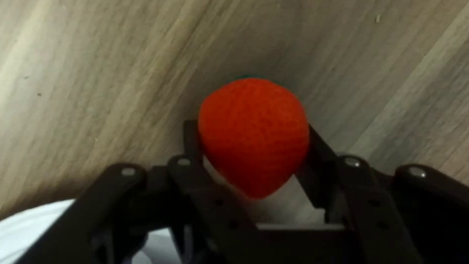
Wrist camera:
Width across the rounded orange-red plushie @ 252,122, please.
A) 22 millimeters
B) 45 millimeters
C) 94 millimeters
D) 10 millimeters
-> B)
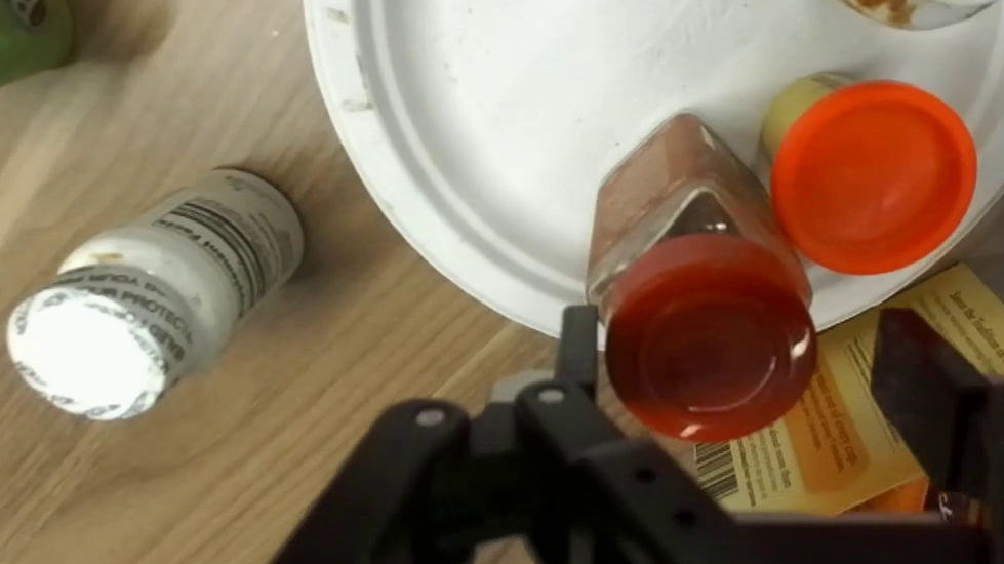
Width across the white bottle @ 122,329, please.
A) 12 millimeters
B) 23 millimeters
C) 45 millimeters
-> C)
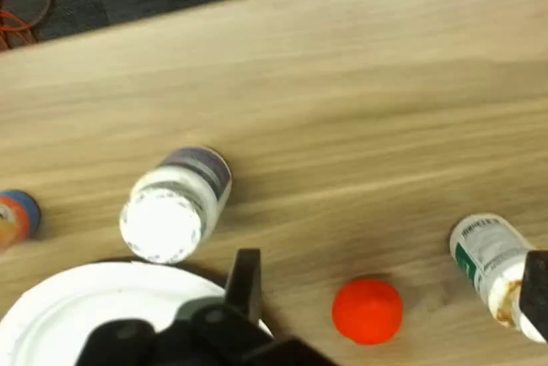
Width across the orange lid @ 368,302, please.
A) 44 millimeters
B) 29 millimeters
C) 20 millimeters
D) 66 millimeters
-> A)
